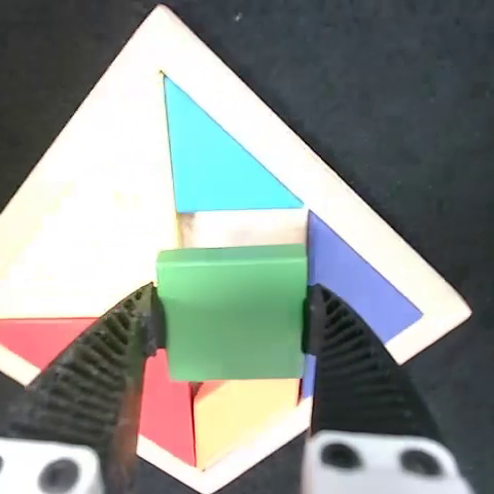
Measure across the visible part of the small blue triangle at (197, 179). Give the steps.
Physical span ~ 2.5 cm
Opposite edges: (176, 203), (235, 140)
Apparent span = sqrt((235 - 176)**2 + (203 - 140)**2) = 86 px
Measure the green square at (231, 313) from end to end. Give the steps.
Physical span ~ 3.5 cm
Opposite edges: (166, 316), (301, 310)
Apparent span = sqrt((301 - 166)**2 + (316 - 310)**2) = 135 px
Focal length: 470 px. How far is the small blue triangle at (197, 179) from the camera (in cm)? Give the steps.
Distance from the camera = focal length * physical span / apparent span = 470 * 2.5 / 86 = 13.7 cm
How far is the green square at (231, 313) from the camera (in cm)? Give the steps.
Distance from the camera = focal length * physical span / apparent span = 470 * 3.5 / 135 = 12.2 cm
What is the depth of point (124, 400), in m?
0.089
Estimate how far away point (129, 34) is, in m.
0.120
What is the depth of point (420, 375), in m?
0.164
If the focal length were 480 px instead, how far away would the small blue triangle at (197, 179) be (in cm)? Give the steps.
Distance from the camera = focal length * physical span / apparent span = 480 * 2.5 / 86 = 14.0 cm
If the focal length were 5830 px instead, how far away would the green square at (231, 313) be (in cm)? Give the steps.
Distance from the camera = focal length * physical span / apparent span = 5830 * 3.5 / 135 = 151.1 cm
